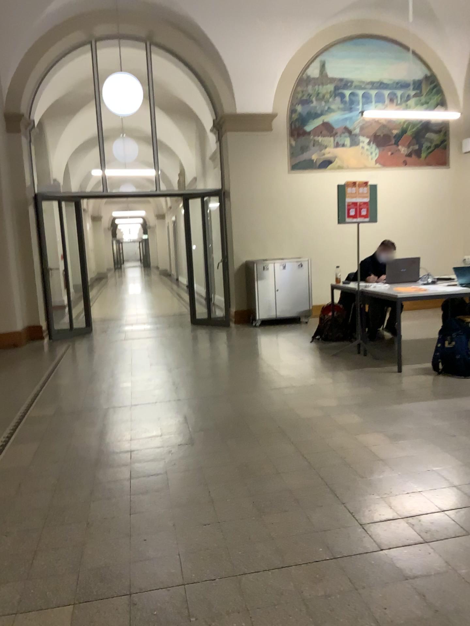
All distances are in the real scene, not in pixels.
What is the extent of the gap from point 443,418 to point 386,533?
1542 millimetres

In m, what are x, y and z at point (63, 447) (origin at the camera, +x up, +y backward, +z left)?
(-0.91, -3.36, 1.10)

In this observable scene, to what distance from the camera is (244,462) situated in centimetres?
299

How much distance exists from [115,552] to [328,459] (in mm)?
1304

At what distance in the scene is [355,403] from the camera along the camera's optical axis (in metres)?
3.94

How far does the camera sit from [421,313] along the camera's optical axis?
4.78 metres

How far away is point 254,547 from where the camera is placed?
215cm

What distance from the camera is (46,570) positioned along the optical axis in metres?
2.09

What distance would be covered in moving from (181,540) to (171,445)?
3.61 feet

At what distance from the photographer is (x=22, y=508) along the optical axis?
259cm

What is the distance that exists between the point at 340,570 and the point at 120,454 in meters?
1.64

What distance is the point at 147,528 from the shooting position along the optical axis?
7.70 feet

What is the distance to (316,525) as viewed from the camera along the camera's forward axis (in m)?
2.28

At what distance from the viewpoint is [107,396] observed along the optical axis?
14.6 feet

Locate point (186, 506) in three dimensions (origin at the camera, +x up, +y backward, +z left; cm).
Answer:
(-97, -252, 23)

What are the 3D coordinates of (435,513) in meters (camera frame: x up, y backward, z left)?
(-0.93, -2.33, -0.90)

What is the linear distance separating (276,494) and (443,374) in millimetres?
2539
